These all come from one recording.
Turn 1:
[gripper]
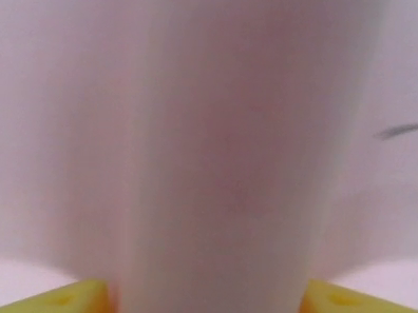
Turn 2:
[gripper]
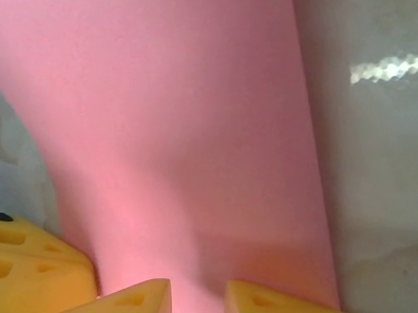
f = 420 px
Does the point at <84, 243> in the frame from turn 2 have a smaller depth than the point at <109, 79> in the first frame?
no
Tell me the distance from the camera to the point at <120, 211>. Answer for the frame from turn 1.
approx. 102 millimeters
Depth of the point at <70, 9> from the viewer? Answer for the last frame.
approx. 105 millimeters
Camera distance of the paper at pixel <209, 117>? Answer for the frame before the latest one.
approx. 92 millimeters
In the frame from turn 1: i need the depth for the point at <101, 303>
approx. 85 millimeters
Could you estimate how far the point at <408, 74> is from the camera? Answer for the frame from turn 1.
approx. 93 millimeters
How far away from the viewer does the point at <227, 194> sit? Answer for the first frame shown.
approx. 95 millimeters
